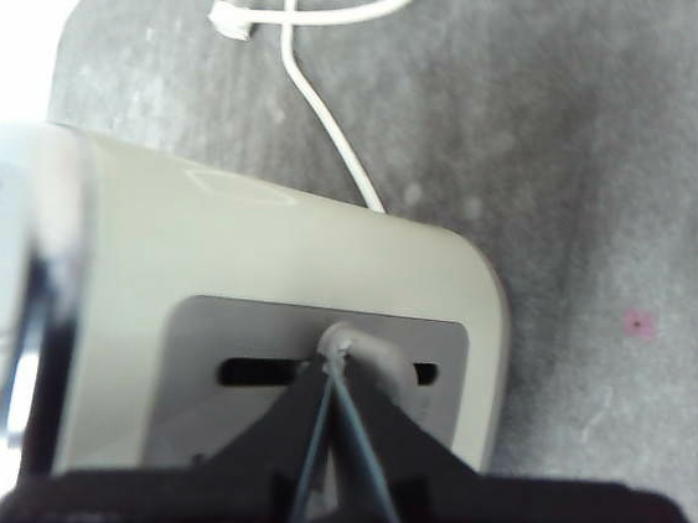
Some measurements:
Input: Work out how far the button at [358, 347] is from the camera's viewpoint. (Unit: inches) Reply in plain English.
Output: Relative to the camera, the button at [358, 347] sits at a depth of 5.9 inches.
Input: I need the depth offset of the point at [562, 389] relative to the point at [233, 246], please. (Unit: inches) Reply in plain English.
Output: The range offset of the point at [562, 389] beyond the point at [233, 246] is 3.0 inches.
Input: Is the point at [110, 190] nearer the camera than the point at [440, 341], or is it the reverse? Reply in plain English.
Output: Of the point at [110, 190] and the point at [440, 341], the shallower in depth is the point at [110, 190].
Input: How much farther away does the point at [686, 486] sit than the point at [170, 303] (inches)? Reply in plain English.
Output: Measured from the camera, the point at [686, 486] sits behind the point at [170, 303] by 2.2 inches.
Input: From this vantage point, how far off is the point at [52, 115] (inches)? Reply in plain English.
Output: The camera is separated from the point at [52, 115] by 37.2 inches.
